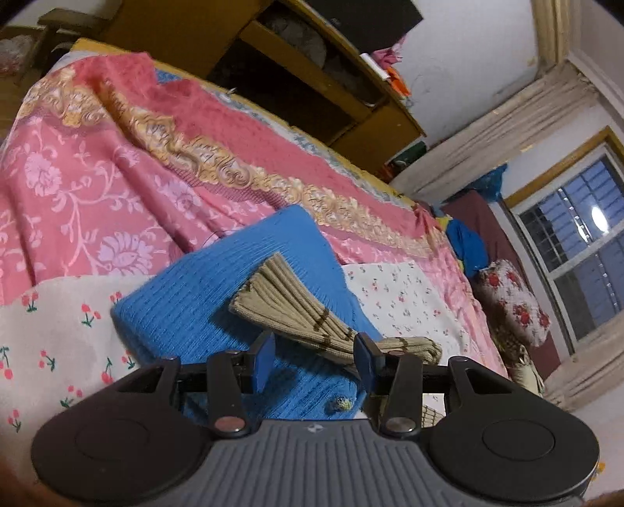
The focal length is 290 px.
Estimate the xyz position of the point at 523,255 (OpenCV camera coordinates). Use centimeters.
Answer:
(162.8, -12.5, 184.4)

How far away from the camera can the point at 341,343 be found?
17.4 cm

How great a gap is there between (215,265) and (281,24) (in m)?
0.85

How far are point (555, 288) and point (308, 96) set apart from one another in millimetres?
2244

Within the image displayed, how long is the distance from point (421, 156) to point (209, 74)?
187.2 cm

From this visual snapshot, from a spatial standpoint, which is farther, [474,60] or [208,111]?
[474,60]

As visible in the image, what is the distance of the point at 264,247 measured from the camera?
225 millimetres

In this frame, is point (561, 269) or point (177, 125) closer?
point (177, 125)

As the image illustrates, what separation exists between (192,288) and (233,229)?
0.10m

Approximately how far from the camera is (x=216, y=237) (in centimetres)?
24.1

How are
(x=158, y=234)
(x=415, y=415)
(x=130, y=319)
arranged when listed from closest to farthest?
(x=415, y=415), (x=130, y=319), (x=158, y=234)

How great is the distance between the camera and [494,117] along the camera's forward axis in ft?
5.65

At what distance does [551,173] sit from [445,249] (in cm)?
169.9

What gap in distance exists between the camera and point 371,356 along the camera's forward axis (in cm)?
10.8

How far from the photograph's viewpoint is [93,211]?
0.16m

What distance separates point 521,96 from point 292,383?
2652mm

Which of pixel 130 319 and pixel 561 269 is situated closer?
pixel 130 319

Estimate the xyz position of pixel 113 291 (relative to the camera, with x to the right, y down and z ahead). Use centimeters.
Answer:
(-12.7, 1.2, 15.2)

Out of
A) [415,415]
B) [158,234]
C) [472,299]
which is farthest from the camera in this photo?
[472,299]

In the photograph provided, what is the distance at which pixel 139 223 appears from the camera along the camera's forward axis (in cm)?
19.2

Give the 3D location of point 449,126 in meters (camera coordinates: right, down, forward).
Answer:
(1.100, -1.183, 1.984)

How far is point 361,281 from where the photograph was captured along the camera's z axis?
0.41 metres

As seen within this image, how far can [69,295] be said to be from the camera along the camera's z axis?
12.3 centimetres
